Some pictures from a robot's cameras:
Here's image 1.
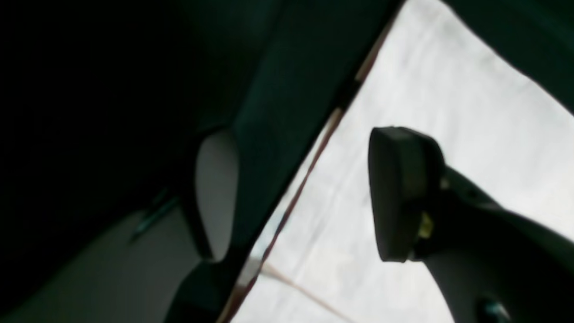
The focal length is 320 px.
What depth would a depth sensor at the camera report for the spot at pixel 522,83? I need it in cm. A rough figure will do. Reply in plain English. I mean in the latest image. The depth is 21 centimetres.
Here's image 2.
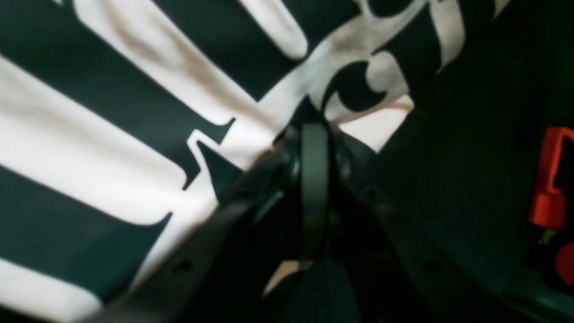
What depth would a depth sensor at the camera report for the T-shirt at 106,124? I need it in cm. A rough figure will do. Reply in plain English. Its depth is about 11 centimetres.
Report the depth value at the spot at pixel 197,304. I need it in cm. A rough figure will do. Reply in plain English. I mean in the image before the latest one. Looks like 20 centimetres.
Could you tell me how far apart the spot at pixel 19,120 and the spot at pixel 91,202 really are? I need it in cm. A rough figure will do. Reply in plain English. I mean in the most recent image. Estimated: 3 centimetres.
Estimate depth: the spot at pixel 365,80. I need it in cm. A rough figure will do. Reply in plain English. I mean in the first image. About 20 centimetres from the camera.
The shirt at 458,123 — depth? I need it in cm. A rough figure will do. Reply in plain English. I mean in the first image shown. It's roughly 21 centimetres from the lens.
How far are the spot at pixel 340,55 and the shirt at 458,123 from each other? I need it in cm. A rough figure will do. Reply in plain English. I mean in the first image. Looks like 9 centimetres.
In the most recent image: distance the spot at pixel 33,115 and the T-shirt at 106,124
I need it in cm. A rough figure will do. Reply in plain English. Straight line: 2 centimetres.
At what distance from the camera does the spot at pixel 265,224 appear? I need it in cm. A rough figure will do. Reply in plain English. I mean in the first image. Looks like 20 centimetres.
